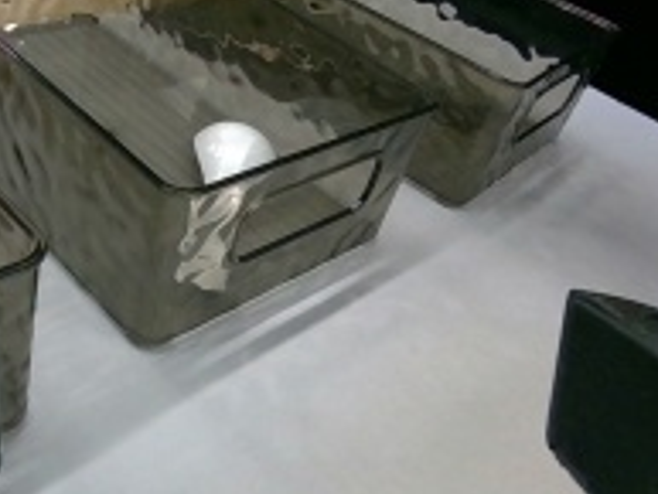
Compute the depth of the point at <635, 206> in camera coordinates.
About 48.1 centimetres.

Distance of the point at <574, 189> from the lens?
About 47.7 centimetres.

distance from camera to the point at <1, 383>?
About 21.1 centimetres.

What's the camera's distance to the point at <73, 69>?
About 41.7 centimetres.

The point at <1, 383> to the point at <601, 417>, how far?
About 17.7 centimetres.

